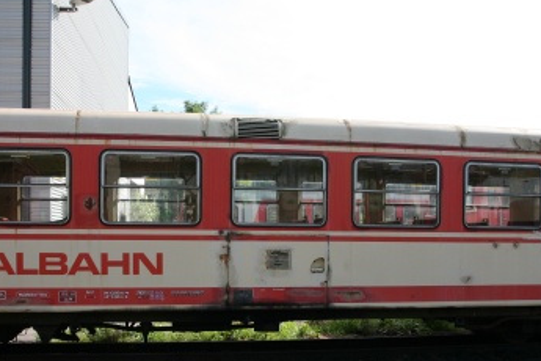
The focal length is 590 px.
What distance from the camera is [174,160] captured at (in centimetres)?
719

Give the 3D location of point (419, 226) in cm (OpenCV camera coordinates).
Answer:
(194, 62, 789)

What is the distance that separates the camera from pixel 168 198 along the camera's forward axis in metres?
7.15

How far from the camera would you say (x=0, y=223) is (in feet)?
22.1

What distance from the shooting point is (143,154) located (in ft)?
23.3

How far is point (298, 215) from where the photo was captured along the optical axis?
752 centimetres

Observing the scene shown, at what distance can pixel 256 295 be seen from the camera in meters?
7.32

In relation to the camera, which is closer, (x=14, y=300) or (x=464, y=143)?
(x=14, y=300)

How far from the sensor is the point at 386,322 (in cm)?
1083

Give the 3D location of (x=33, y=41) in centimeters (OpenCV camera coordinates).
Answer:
(-540, -315, 1324)

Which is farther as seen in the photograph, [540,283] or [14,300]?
[540,283]

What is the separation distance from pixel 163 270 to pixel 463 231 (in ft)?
13.1

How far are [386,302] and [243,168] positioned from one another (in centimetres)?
256

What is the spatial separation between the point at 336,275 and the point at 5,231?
412cm

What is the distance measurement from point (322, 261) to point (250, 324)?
4.77 feet

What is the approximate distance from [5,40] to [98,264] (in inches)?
331

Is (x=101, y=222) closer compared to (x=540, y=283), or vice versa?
(x=101, y=222)

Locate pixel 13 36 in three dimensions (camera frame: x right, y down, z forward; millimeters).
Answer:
(-5825, -3239, 13127)

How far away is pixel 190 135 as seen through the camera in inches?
284

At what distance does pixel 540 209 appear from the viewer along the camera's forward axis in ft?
27.5

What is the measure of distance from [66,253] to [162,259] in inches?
45.2
